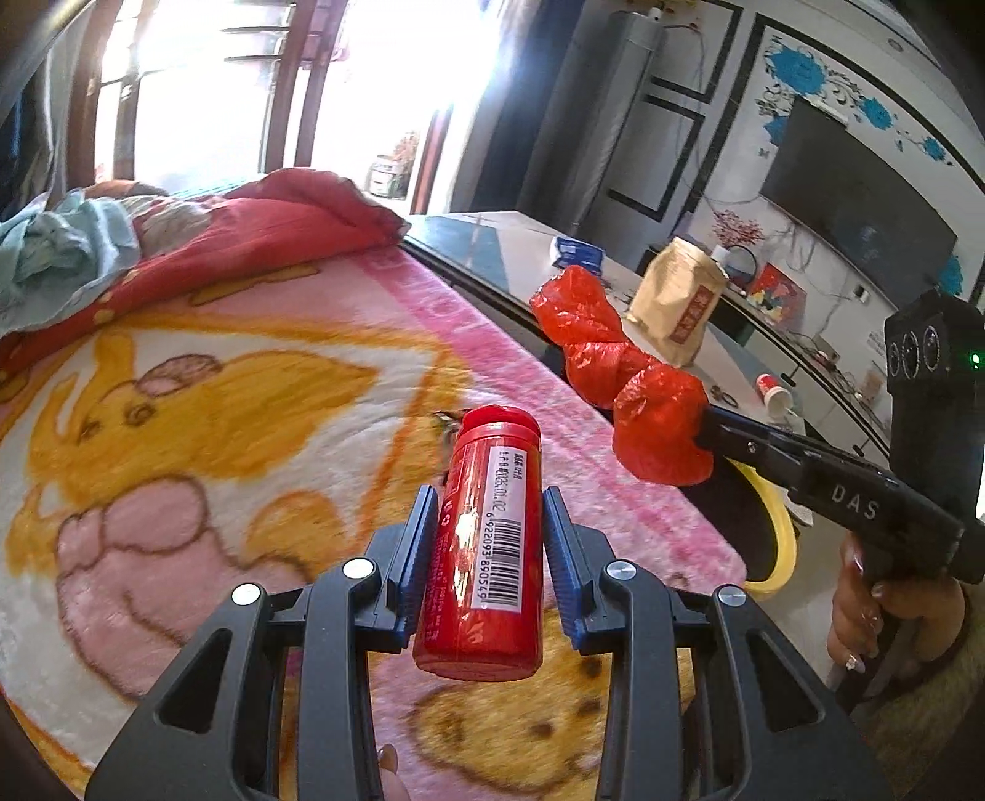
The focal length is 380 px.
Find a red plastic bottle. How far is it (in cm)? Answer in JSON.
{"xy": [487, 543], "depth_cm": 9.7}
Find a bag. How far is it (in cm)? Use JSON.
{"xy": [616, 364], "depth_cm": 17.5}
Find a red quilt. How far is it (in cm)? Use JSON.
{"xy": [259, 228], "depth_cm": 35.6}
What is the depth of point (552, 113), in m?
1.609
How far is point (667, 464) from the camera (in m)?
0.153
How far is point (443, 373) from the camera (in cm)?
32.4
